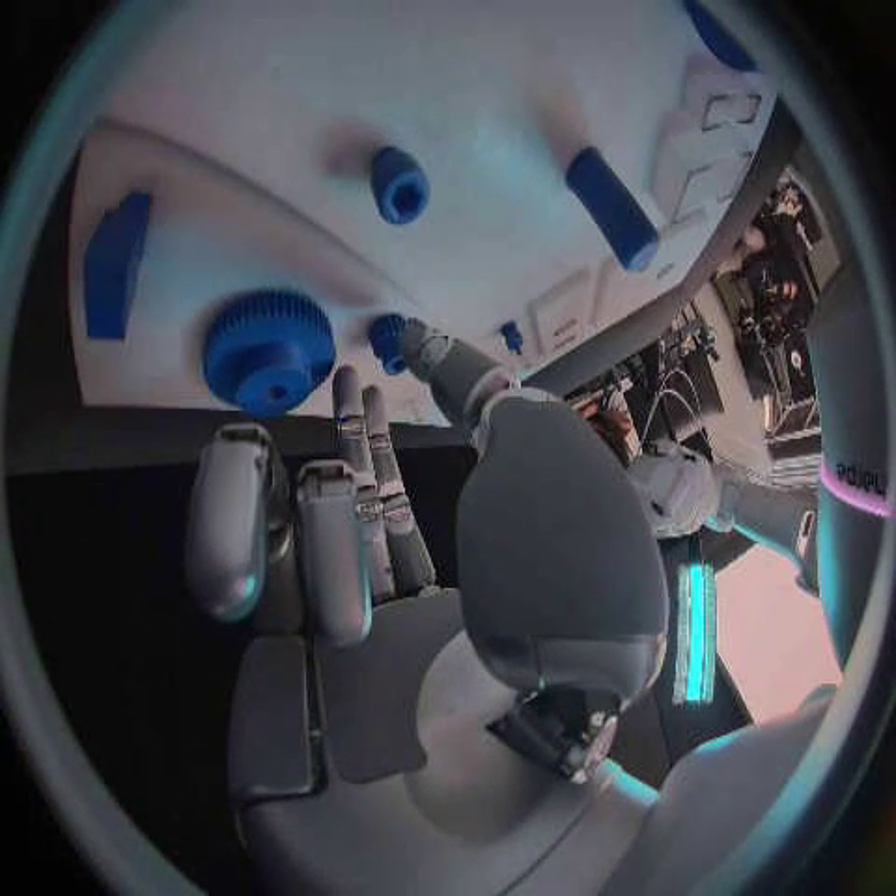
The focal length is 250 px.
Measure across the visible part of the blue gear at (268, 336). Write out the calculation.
Real size ≈ 4.5 cm
Opposite edges: (268, 290), (268, 415)
Size in pixels = 415 - 290 = 125 px
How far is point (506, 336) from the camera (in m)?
0.181
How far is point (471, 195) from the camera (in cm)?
7.0
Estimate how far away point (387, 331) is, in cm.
11.7
